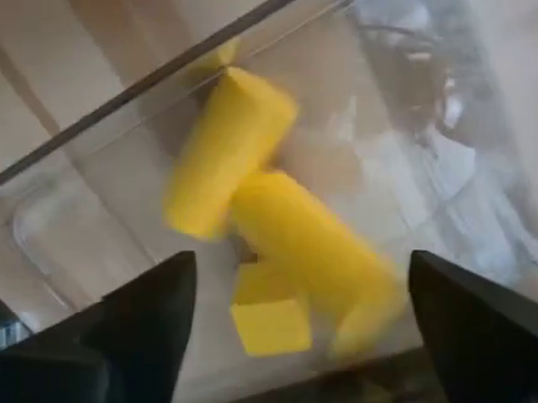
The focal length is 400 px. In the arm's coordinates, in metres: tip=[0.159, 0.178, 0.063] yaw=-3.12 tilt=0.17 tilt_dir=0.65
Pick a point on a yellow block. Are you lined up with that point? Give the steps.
Yellow block: at (250, 112)
Spot straight below the gripper: (310, 168)
Gap right in the image: about -0.022 m
Gap up in the image: about 0.029 m
Image right, in the arm's axes = (cos(yaw), sin(yaw)) = (cos(-3.12), sin(-3.12)) = (-1.000, -0.022)
Image up, in the arm's axes = (-sin(yaw), cos(yaw)) = (0.022, -1.000)
Move = gap right * image right + gap up * image up = -0.022 * (-1.000, -0.022) + 0.029 * (0.022, -1.000) = (0.023, -0.029) m
Target = tip + move = (0.159, 0.178) + (0.023, -0.029) = (0.182, 0.149) m
Distance to move = sqrt(0.023^2 + (-0.029)^2) = 0.037 m
Lined up (within 0.02 m)? 0.037 >= 0.02, so no
